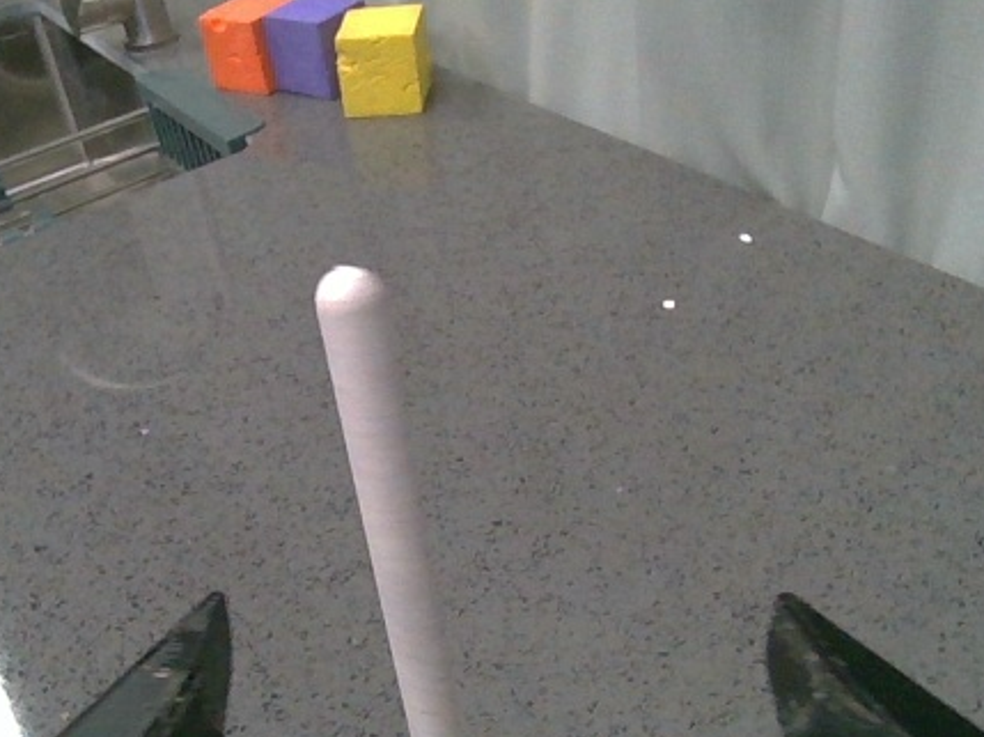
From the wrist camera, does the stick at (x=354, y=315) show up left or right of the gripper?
left

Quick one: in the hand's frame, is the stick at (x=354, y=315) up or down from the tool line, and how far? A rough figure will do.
3cm up

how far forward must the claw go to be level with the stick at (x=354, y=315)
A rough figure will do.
1cm

